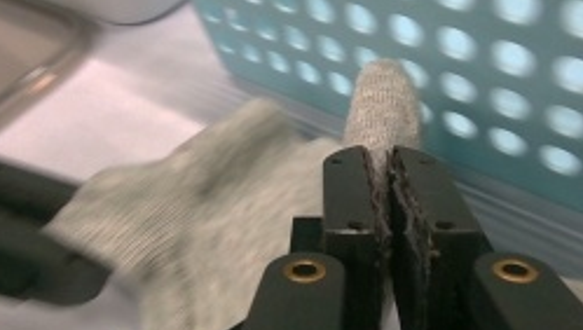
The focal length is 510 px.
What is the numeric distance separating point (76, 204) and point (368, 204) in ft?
0.25

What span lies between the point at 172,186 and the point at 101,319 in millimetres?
63

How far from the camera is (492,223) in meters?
0.15

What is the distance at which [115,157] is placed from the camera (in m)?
0.21

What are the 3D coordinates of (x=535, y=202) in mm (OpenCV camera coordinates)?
(74, 11, 149)

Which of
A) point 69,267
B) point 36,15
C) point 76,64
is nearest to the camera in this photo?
point 69,267

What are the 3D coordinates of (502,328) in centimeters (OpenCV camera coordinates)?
(2.5, 1.9, 5.9)

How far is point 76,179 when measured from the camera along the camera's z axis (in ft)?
0.69

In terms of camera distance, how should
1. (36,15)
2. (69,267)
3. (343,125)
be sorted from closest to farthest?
(69,267)
(343,125)
(36,15)

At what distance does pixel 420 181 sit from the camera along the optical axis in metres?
0.09

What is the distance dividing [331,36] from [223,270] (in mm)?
79

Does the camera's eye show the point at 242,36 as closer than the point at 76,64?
Yes

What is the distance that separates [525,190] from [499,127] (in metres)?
0.03

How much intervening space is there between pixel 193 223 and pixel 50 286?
0.03 meters

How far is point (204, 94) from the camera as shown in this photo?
226mm

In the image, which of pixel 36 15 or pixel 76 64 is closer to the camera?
pixel 76 64

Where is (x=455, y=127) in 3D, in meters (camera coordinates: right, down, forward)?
(0.050, -0.011, 0.150)

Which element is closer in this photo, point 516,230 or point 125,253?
point 125,253

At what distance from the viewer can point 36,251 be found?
11.2 cm

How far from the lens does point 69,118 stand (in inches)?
9.45

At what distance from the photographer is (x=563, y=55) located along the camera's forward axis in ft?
0.35

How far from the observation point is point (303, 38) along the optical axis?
17.2cm
